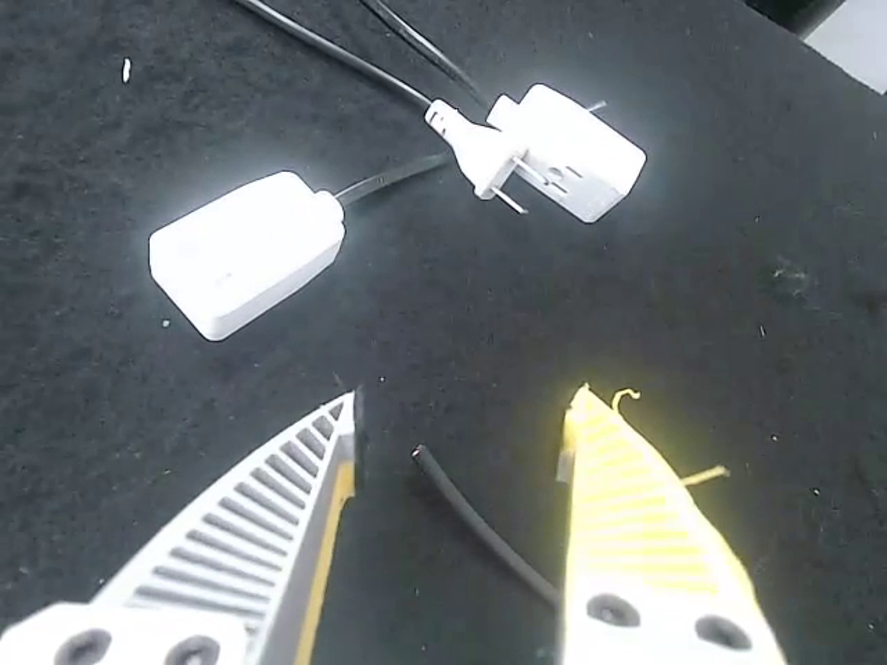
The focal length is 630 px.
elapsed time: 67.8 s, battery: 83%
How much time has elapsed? The elapsed time is 67.8 s.
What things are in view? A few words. White plug, two white boxes, dark cables, gripper fingers
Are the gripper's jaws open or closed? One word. Open
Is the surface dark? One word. Yes
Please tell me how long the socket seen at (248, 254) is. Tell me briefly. Around 5.5 centimeters, longest side.
